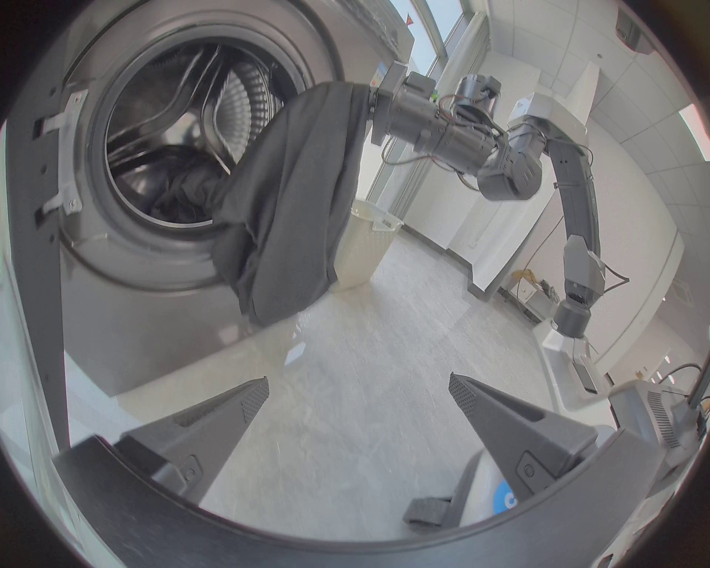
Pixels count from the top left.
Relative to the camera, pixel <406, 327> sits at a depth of 856 mm.
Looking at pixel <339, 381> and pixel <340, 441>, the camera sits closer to pixel <340, 441>.
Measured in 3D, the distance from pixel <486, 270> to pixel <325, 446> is 1790 mm.
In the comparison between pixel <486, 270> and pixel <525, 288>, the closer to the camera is pixel <486, 270>.
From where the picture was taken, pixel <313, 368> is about 520 mm away.
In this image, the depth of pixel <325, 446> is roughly 360 mm.
